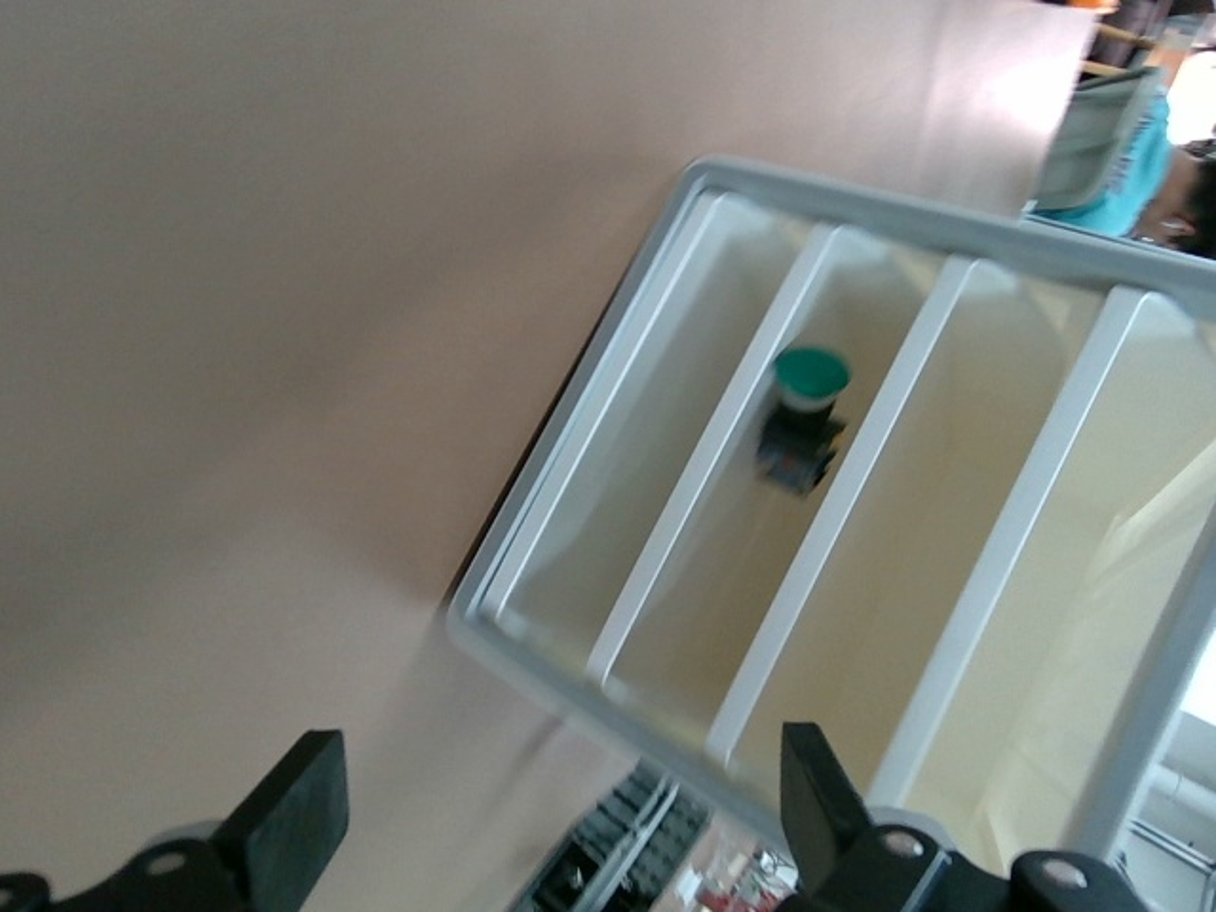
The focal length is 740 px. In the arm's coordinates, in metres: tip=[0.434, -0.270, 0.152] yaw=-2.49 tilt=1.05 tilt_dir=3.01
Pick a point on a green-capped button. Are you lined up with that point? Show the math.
Green-capped button: at (812, 382)
Going straight down, the gripper lands at: (196, 454)
Error right in the picture: about 0.245 m
Error up in the picture: about -0.069 m (measured in the arm's xy plane; from this camera angle, the point appears above the landing spot)
Picture right, in the arm's axes = (cos(yaw), sin(yaw)) = (cos(-2.49), sin(-2.49)) = (-0.795, -0.606)
Picture up, in the arm's axes = (-sin(yaw), cos(yaw)) = (0.606, -0.795)
Move = error right * picture right + error up * picture up = 0.245 * (-0.795, -0.606) + (-0.069) * (0.606, -0.795) = (-0.237, -0.094) m
New position = tip + move = (0.434, -0.270) + (-0.237, -0.094) = (0.197, -0.364) m
Length of the move = sqrt((-0.237)^2 + (-0.094)^2) = 0.255 m
Lined up (within 0.02 m)? 0.255 >= 0.02, so no
